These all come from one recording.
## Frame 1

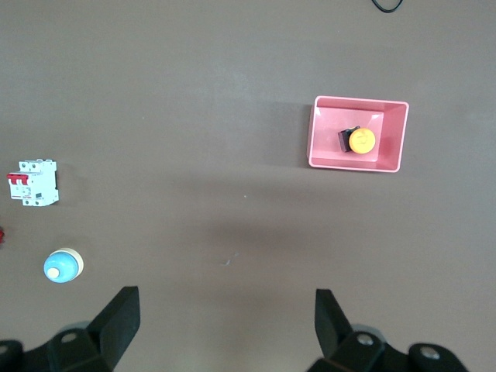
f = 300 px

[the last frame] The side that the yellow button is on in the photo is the right.
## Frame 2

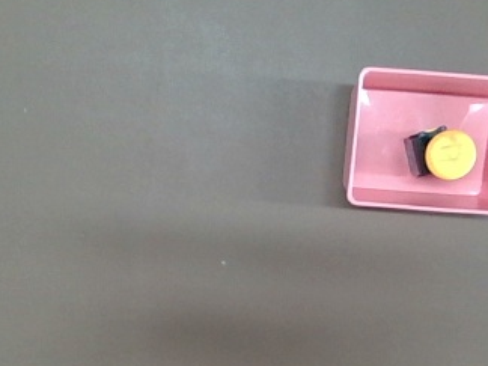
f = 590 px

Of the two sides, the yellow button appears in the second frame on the right.
